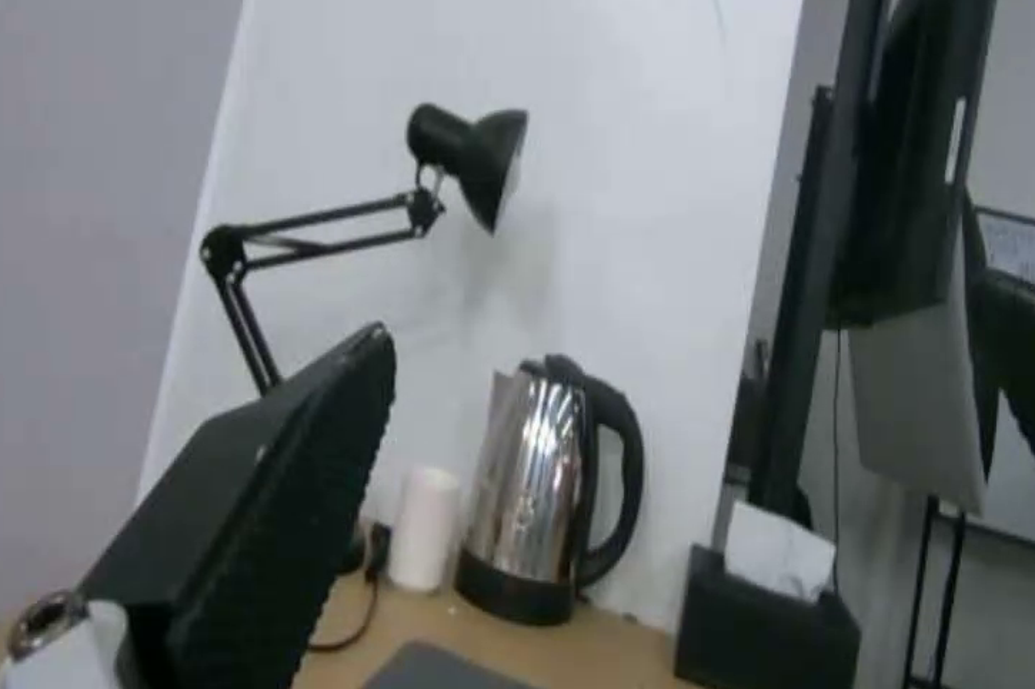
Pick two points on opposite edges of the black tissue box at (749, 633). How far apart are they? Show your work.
Real size ≈ 19.6 cm
Edges: (683, 609), (853, 671)
Size in the image = √((853 - 683)² + (671 - 609)²) = 181 px
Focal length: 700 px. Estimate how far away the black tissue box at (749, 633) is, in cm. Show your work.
Depth = focal length · real size / size in the image = 700 · 19.6 / 181 = 75.8 cm
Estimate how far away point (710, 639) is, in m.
0.789
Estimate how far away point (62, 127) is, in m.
0.823
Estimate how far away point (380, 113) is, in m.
1.026
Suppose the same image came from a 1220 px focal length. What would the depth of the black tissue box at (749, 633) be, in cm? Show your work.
Depth = focal length · real size / size in the image = 1220 · 19.6 / 181 = 132.1 cm
